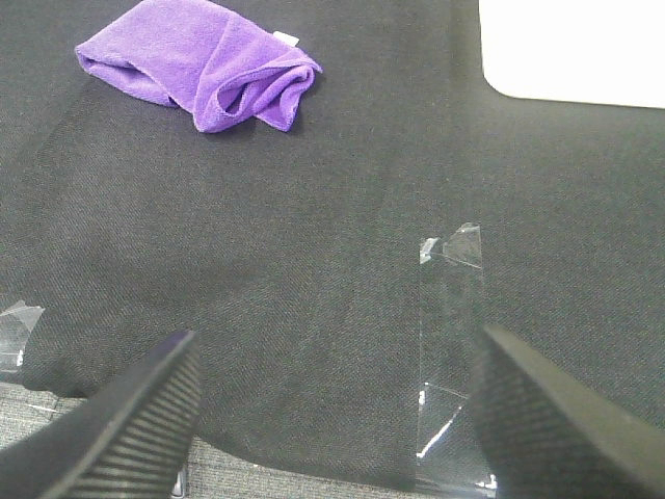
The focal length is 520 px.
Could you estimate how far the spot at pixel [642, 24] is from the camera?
505 millimeters.
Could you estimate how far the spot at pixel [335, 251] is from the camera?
379 millimeters.
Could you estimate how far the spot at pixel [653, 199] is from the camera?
398 millimeters.
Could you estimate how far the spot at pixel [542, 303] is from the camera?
353 millimeters.
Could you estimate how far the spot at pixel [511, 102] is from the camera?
458 millimeters.
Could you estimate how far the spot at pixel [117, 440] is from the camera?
78 millimeters.
